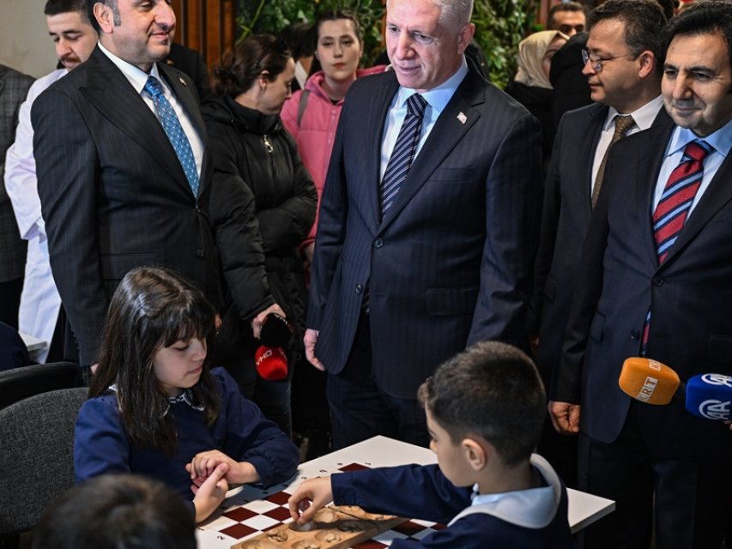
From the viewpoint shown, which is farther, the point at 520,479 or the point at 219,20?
the point at 219,20

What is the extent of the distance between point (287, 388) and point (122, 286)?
159 cm

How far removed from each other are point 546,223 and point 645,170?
0.70m

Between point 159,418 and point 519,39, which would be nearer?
point 159,418

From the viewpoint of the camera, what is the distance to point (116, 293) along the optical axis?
8.12ft

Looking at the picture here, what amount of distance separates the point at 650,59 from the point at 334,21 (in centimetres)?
197

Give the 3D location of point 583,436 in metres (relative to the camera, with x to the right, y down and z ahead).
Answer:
(0.56, 0.41, 2.87)

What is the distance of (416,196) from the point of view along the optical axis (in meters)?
2.78

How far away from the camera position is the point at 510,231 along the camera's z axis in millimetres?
2724

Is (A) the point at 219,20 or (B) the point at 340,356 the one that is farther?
(A) the point at 219,20

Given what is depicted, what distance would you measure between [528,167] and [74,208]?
1.20 meters

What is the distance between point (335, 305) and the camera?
9.88 ft

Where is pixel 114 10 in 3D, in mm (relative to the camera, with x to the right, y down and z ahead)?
(-699, -734, 3053)

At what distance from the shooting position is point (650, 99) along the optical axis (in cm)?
337

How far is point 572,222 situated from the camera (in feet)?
10.5

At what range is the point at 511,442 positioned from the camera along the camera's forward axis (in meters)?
1.93

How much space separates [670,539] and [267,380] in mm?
1614

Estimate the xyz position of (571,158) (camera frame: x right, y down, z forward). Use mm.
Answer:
(608, -344, 3306)

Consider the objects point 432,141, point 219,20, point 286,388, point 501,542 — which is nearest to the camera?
point 501,542

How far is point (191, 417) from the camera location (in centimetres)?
244

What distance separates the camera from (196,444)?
2415 mm

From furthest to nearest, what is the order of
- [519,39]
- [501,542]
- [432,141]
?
[519,39] → [432,141] → [501,542]

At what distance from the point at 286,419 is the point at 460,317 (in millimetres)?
1386
